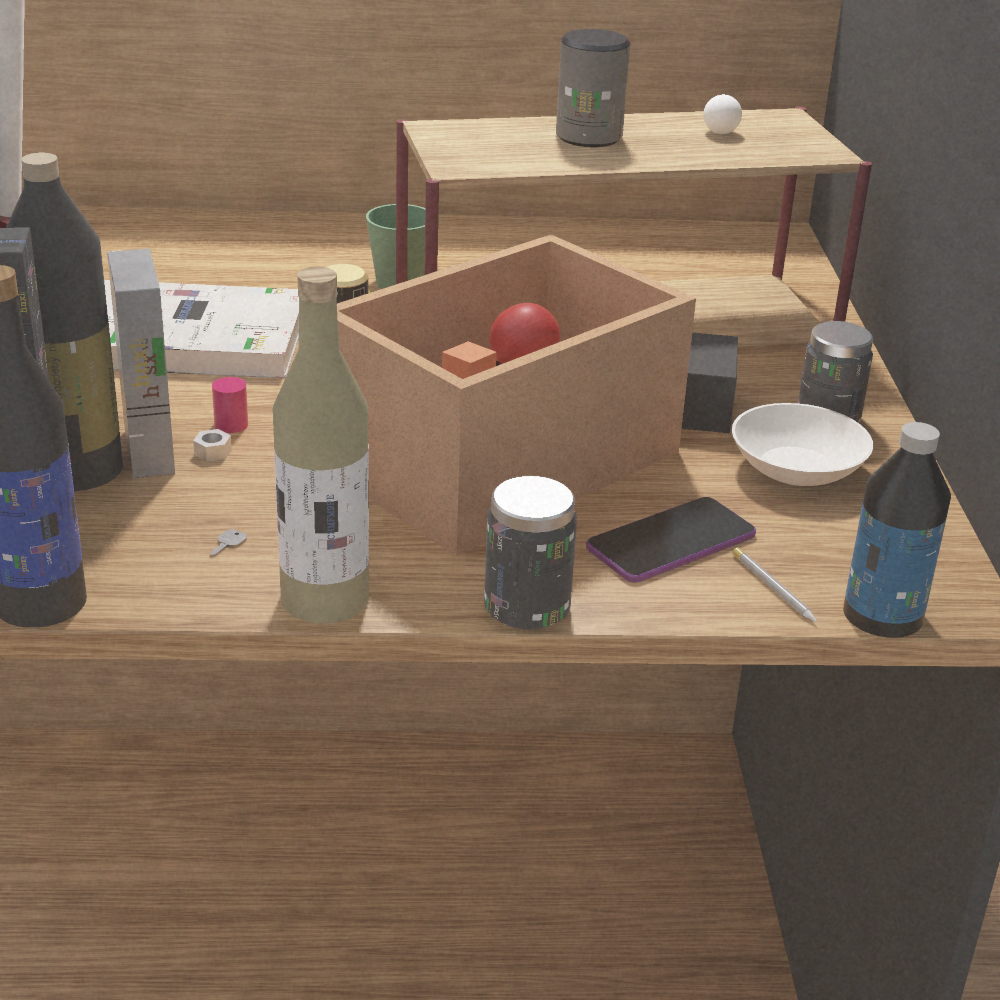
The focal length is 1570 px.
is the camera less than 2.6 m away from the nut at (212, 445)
yes

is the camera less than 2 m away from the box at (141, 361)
yes

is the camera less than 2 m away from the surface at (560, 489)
yes

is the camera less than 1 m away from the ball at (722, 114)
no

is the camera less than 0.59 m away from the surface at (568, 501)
no

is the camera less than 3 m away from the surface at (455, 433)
yes

